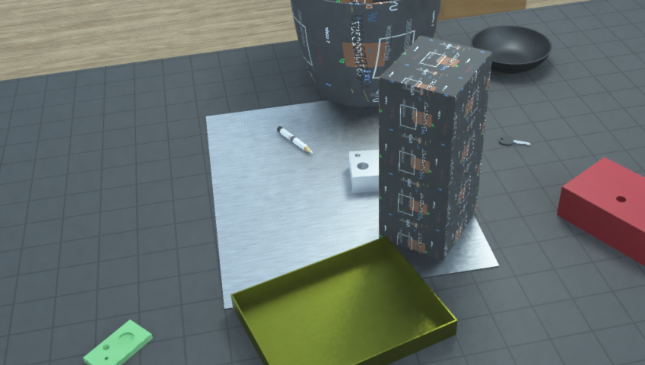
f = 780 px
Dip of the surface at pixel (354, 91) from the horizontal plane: 75 degrees
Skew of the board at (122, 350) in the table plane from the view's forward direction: 40 degrees
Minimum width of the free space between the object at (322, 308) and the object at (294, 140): 23.1 cm
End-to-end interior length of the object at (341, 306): 20.9 cm
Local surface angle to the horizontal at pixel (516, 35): 58 degrees
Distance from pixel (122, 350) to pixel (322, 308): 23.7 cm
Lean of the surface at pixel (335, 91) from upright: 17 degrees
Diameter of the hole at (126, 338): 1.9 cm
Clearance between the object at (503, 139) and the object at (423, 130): 16.3 cm
